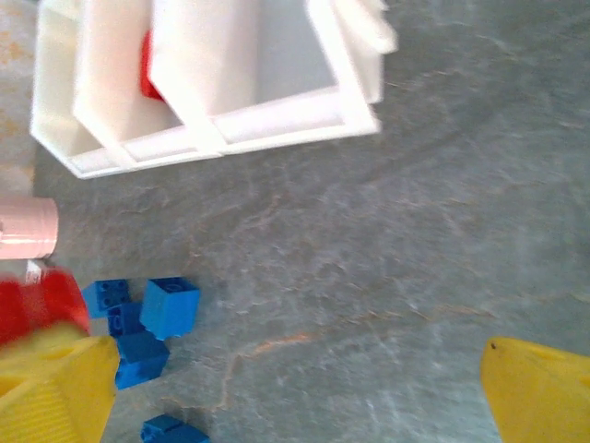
- Where would you grab the blue lego seen at (144, 354), its left or right side, to pull it in toward the middle of the image?
Options: right | left
- right
- Which way should the blue plastic brick seen at (171, 299) slide to reach the nearer side edge of the photo, left or right?
Options: left | right
- left
